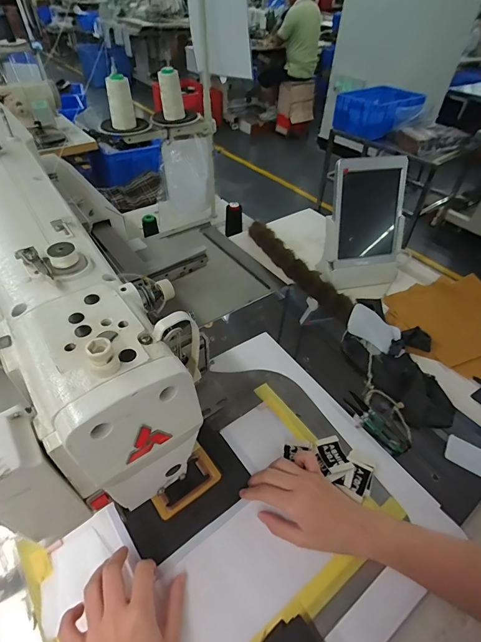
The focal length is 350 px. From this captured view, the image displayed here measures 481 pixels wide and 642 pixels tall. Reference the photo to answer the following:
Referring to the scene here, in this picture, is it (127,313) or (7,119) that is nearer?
(127,313)

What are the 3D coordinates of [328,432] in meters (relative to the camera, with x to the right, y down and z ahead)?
(0.125, 0.160, 0.498)

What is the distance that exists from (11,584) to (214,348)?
39.1 centimetres

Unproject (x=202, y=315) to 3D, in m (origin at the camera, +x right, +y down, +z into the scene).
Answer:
(-0.077, -0.012, 0.700)

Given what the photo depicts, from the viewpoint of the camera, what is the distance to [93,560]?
380 millimetres

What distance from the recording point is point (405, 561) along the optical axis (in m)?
0.361

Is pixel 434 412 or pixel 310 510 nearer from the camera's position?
pixel 310 510

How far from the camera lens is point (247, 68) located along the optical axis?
0.819 m

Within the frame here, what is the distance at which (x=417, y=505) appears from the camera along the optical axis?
440 millimetres

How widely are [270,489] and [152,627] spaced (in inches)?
6.43

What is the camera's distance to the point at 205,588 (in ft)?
1.211

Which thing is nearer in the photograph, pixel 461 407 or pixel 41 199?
pixel 41 199

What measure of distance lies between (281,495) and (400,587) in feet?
0.533

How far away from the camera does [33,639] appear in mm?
335

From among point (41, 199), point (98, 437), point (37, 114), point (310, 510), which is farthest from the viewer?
point (37, 114)

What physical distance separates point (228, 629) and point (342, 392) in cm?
32.4

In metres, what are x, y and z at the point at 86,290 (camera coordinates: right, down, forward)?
(-0.132, -0.026, 0.300)

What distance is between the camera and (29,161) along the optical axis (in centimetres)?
51.0

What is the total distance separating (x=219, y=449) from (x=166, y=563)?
0.455ft

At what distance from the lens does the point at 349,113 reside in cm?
219.8

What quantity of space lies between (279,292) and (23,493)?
0.535 metres

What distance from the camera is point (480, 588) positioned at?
0.342 metres

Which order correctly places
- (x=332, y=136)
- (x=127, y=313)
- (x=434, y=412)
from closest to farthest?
1. (x=127, y=313)
2. (x=434, y=412)
3. (x=332, y=136)
